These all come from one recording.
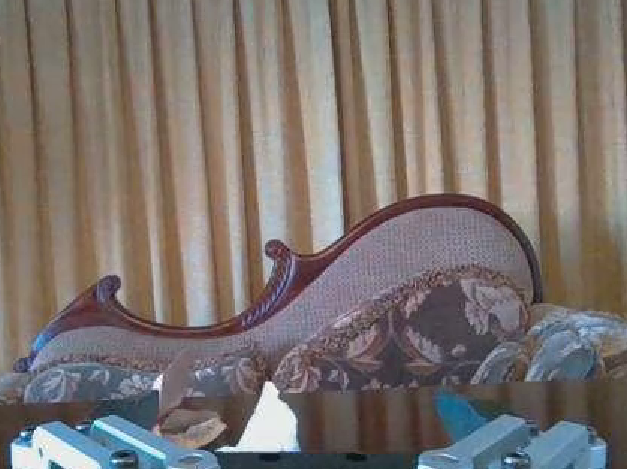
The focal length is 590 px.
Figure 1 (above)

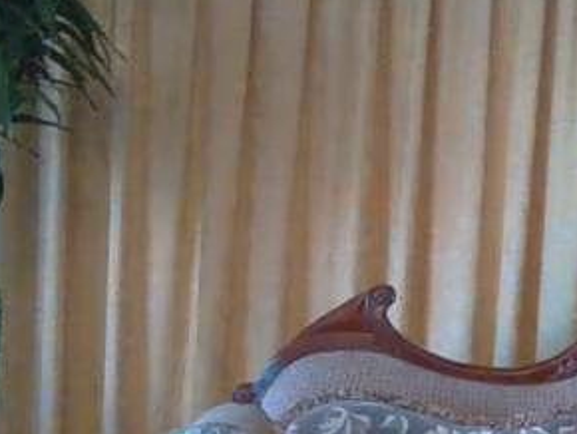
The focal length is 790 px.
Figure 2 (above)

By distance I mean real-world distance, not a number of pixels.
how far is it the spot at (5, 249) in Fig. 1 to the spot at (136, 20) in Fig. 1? Somewhere around 1.11 m.
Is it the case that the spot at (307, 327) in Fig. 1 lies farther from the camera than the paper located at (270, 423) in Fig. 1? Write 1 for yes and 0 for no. 1
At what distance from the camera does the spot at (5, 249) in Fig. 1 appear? The camera is 2.41 m from the spot at (5, 249) in Fig. 1.
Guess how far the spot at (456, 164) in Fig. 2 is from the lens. It's about 2.36 m away.
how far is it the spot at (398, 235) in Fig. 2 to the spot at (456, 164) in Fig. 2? ~0.28 m
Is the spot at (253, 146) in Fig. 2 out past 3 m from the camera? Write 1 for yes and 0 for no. 0
